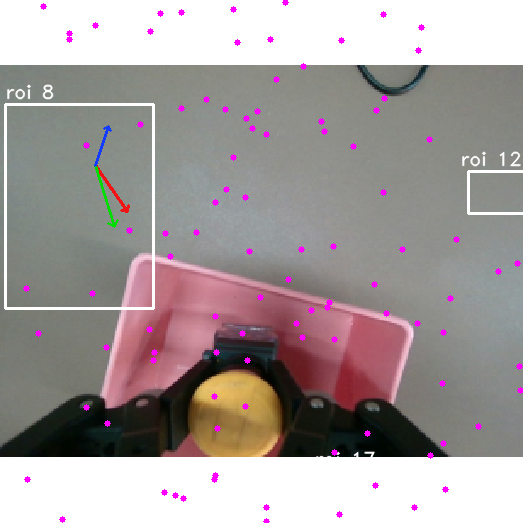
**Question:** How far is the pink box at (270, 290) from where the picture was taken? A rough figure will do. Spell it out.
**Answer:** seventeen centimetres

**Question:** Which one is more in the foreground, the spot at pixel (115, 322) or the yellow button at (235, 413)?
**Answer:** the yellow button at (235, 413)

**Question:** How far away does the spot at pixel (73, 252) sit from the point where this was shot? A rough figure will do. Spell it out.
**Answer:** twenty-two centimetres

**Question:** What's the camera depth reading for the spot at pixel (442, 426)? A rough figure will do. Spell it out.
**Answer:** twenty-three centimetres

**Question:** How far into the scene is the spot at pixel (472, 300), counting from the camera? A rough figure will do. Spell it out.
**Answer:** twenty-three centimetres

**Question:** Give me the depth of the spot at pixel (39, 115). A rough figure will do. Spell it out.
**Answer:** twenty-two centimetres

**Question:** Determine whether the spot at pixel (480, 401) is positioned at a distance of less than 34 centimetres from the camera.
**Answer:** yep

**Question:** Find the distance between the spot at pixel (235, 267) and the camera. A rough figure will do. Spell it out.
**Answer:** twenty-three centimetres

